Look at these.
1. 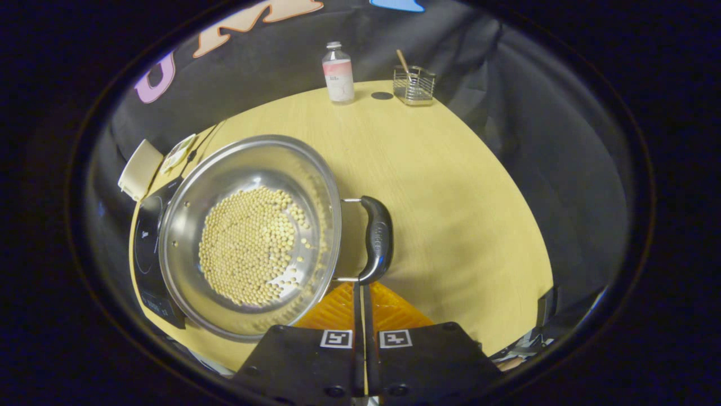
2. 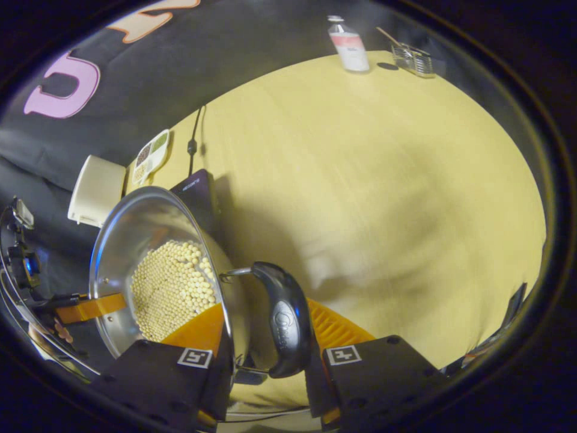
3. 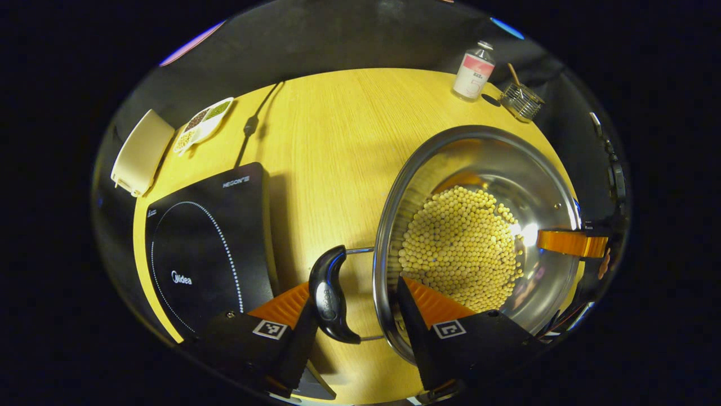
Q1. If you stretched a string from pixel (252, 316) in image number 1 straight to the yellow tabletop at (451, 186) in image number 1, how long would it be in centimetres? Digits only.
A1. 34.8

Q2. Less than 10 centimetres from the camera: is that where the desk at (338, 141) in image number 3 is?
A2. Nope

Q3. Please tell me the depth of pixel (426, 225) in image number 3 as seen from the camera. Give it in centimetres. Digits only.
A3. 18.2

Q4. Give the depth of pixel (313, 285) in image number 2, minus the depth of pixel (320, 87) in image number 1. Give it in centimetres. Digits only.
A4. -24.2

